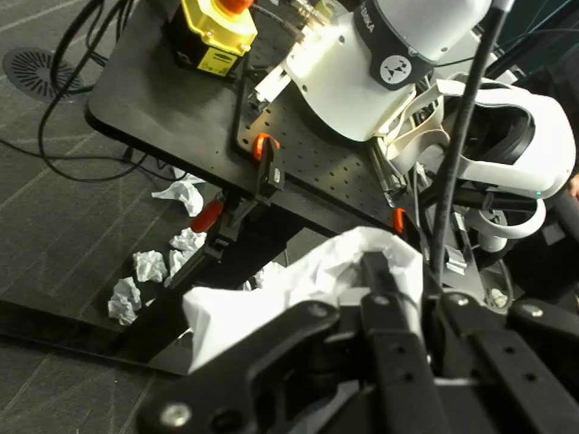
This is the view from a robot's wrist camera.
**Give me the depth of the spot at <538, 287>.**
214.0cm

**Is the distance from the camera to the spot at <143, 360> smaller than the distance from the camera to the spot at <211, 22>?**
No

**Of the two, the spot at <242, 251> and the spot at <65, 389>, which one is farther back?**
The spot at <65, 389>

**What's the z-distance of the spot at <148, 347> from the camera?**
102.1cm

